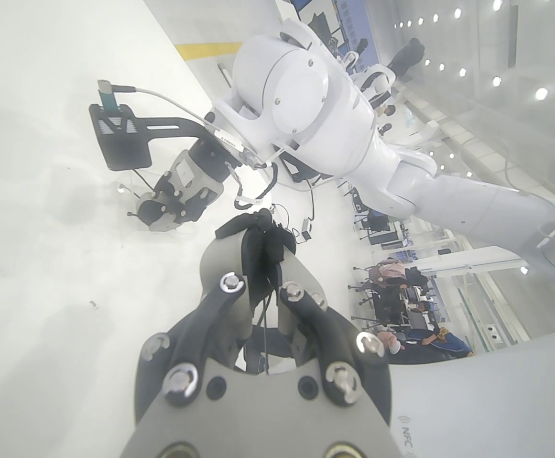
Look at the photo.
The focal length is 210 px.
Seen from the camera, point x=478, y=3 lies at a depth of 408.1 cm.
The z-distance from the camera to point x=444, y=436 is 21.0 cm.
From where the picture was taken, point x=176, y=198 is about 25.9 cm away.
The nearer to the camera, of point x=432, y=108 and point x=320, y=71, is point x=320, y=71.
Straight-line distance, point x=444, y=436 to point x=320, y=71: 38.1 cm.
